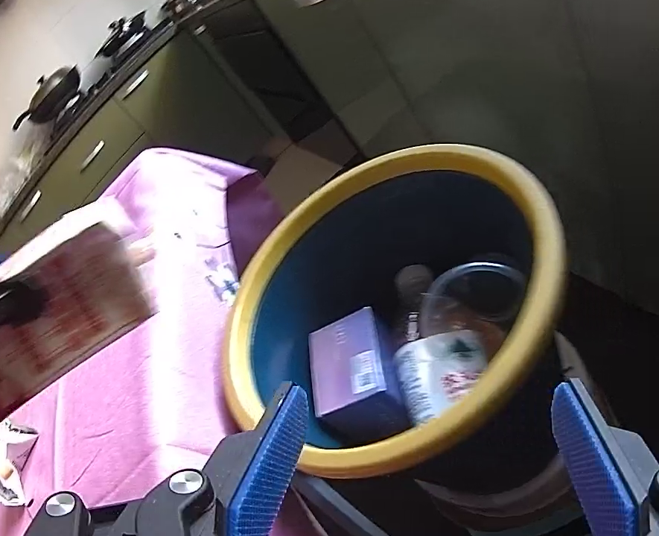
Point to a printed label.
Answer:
(440, 376)

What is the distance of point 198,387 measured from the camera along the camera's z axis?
0.285m

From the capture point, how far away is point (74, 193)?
1.706 metres

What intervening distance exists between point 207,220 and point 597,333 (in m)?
0.702

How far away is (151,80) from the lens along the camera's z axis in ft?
5.506

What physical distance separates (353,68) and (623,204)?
1.880 ft

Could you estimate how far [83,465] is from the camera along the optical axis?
0.885 feet

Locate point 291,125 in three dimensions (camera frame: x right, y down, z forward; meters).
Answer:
(-0.150, -0.512, 1.612)

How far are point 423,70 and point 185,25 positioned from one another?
1.351 metres

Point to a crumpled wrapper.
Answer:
(8, 458)

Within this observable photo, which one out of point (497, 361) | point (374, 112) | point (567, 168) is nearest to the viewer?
point (497, 361)

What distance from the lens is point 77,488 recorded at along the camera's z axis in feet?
0.856

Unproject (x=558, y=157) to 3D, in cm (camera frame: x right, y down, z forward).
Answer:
(30.9, -15.6, 56.1)

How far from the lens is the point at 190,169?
542 millimetres

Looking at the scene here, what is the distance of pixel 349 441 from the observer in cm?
33.4

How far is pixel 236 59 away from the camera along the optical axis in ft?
4.700

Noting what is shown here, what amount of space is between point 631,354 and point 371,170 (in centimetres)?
64.4

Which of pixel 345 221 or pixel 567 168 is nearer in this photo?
pixel 345 221

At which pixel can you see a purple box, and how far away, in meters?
[351, 376], 0.322 meters

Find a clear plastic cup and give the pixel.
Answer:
(477, 290)

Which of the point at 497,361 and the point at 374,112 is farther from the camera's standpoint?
the point at 374,112
